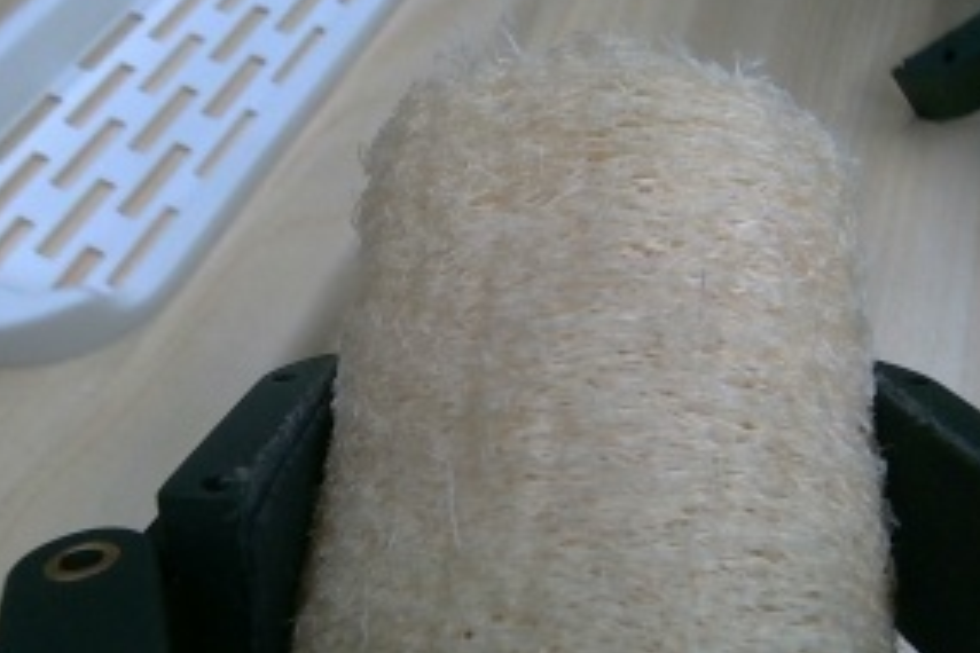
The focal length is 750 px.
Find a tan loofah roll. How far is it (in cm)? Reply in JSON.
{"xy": [613, 393], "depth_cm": 5.5}
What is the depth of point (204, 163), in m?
0.171
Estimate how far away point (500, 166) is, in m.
0.064
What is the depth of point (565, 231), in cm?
6.0
